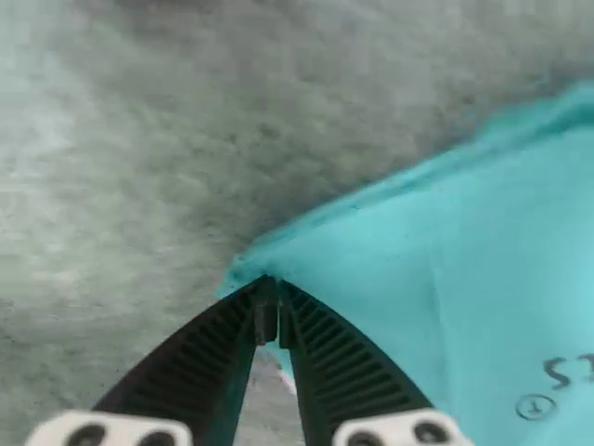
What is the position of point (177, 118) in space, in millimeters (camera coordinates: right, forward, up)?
(-37, 121, 30)

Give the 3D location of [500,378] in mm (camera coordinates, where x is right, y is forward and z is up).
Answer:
(69, 149, -55)

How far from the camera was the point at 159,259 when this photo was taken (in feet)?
0.457

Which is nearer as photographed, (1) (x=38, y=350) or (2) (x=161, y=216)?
(2) (x=161, y=216)

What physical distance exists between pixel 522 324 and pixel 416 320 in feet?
0.115

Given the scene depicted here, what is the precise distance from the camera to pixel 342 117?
12.1 centimetres

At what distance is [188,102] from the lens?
0.119m

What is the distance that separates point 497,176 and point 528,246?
1.02 inches

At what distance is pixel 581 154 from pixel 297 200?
8.2 centimetres

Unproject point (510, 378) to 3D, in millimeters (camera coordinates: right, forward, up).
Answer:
(73, 149, -55)

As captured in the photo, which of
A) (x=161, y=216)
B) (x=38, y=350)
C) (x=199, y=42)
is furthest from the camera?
(x=38, y=350)

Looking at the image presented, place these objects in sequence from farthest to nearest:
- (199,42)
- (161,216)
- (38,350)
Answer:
(38,350), (161,216), (199,42)

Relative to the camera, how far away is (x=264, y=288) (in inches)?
4.95

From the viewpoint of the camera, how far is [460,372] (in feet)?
0.489

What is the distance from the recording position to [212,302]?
0.146 metres

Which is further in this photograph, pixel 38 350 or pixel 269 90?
pixel 38 350

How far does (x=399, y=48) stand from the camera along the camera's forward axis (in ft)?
0.372

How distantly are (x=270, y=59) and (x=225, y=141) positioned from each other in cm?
2.7

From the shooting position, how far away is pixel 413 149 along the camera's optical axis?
124 mm

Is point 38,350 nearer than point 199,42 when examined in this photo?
No

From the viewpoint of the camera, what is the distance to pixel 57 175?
5.01 inches

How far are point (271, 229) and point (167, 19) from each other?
2.58 inches

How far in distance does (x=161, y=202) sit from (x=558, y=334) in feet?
0.449
